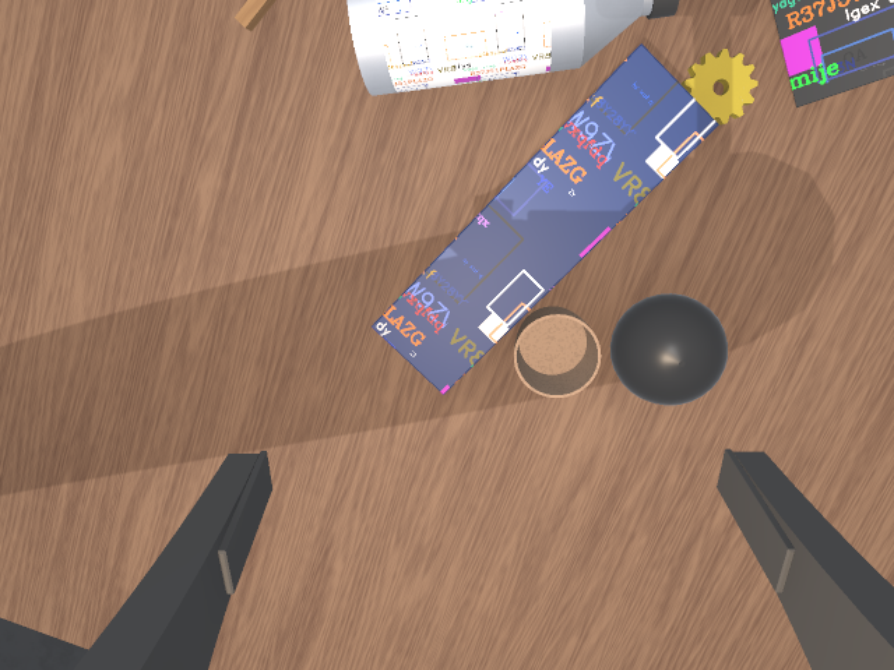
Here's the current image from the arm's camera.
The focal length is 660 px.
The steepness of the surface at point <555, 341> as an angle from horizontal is 0°.
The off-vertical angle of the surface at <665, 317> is 41°.
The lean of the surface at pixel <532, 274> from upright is 90°.
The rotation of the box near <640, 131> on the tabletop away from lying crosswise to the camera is 46°.
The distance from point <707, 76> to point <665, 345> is 16.0cm.
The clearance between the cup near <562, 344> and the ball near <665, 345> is 0.7cm.
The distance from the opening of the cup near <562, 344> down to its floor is 3.8cm.
